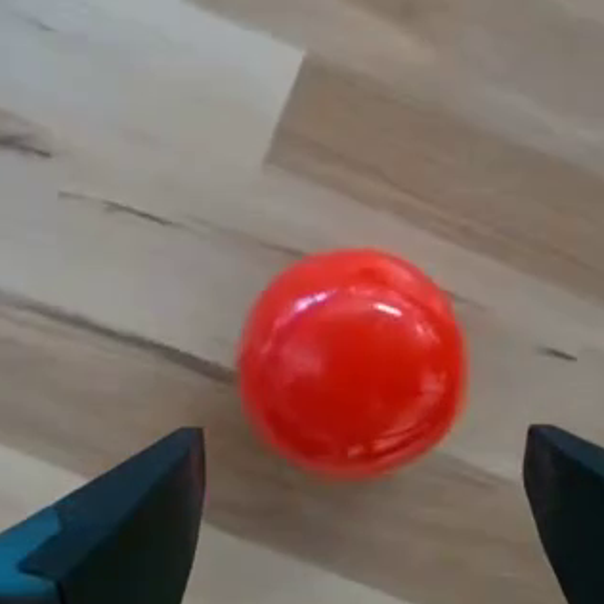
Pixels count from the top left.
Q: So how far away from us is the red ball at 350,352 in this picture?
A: 13.9 cm
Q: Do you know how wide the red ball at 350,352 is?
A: 5.4 cm
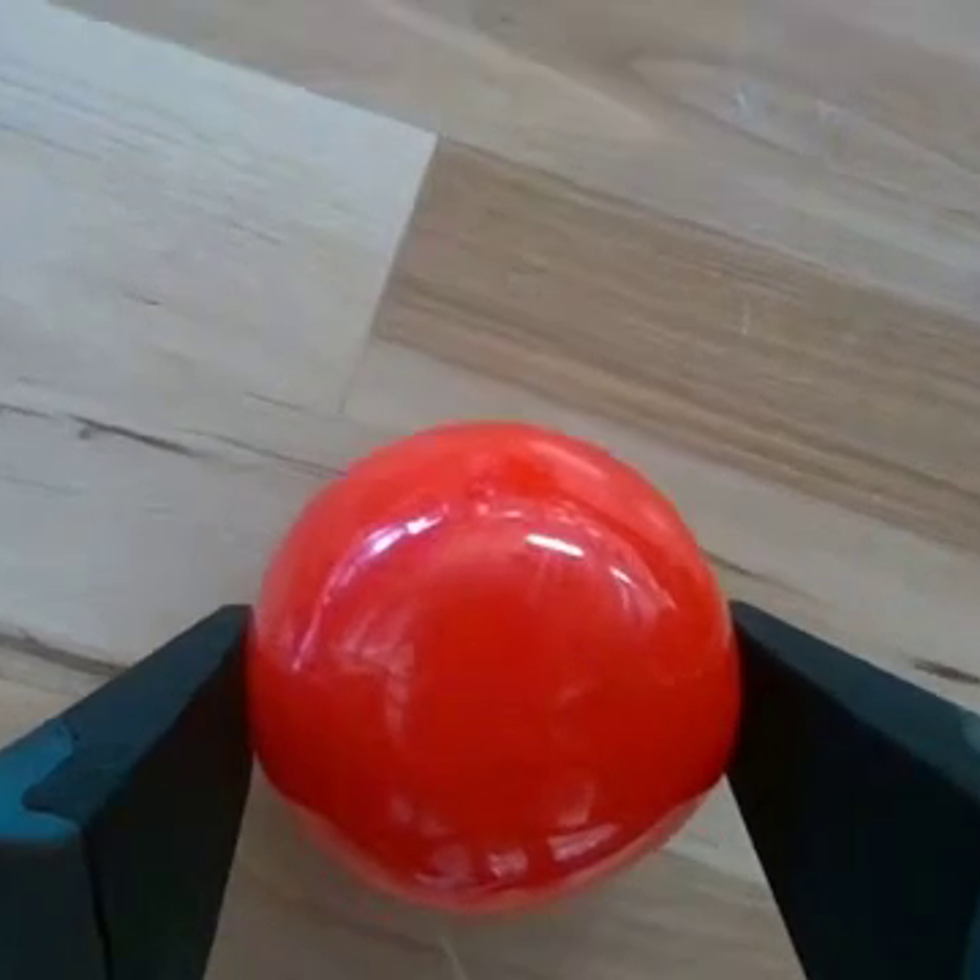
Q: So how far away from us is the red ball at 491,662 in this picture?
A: 8.2 cm
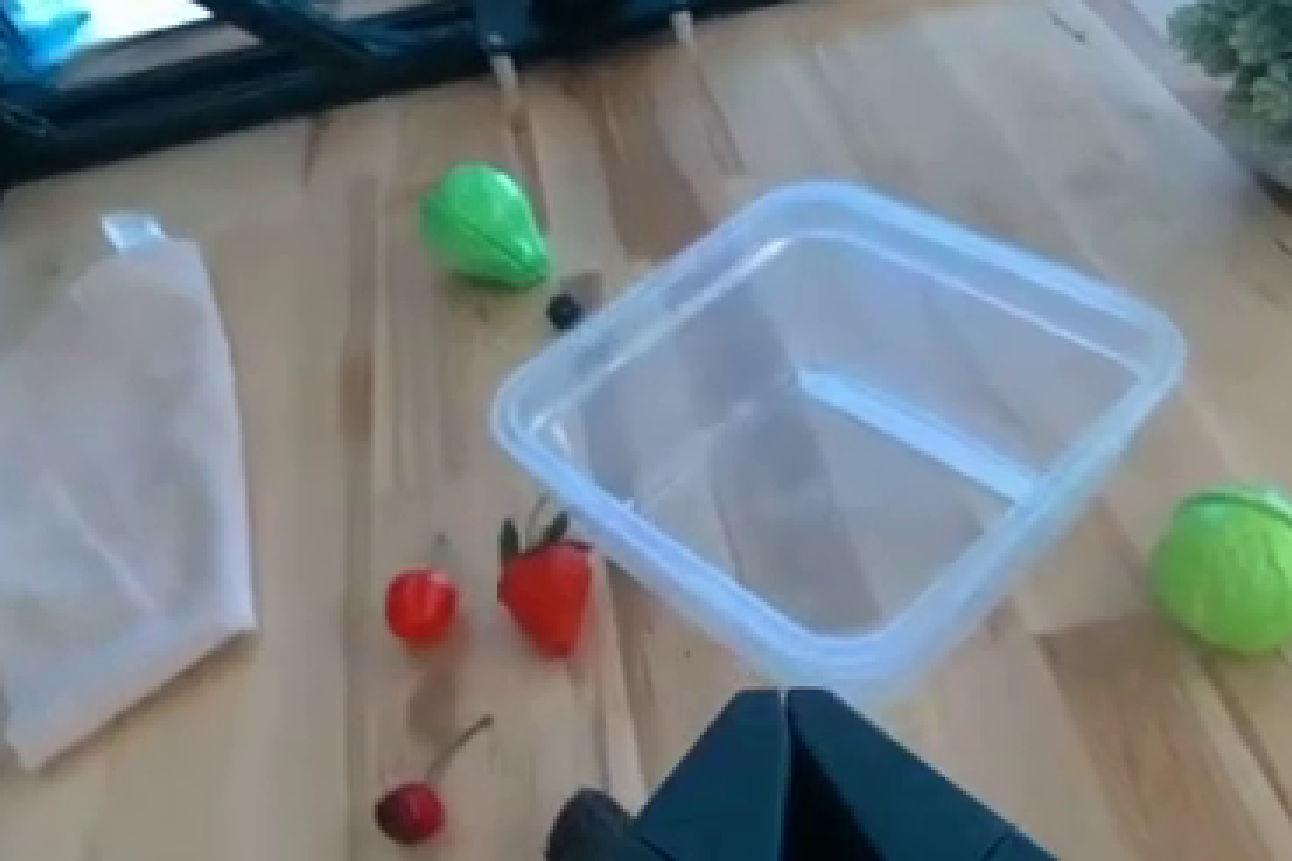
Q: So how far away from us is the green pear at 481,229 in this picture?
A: 50.5 cm
